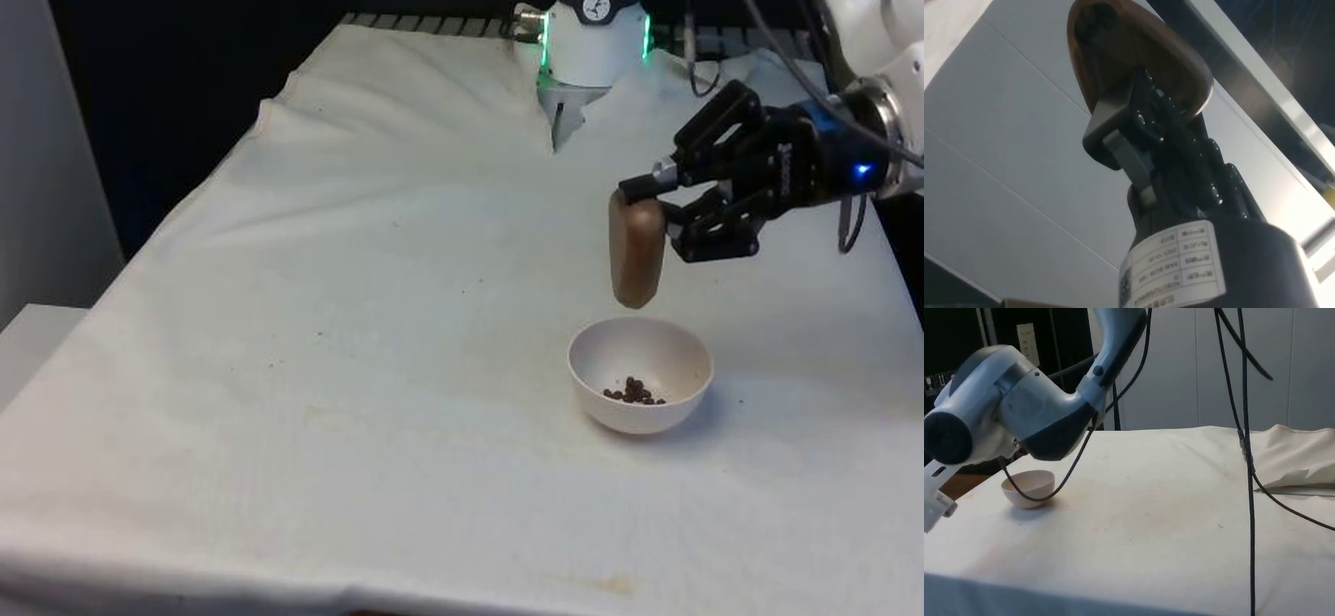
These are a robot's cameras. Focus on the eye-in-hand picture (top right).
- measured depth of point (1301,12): 270.4 cm
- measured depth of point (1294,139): 288.4 cm
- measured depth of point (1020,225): 159.6 cm
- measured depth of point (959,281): 163.6 cm
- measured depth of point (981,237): 158.5 cm
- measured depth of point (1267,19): 268.5 cm
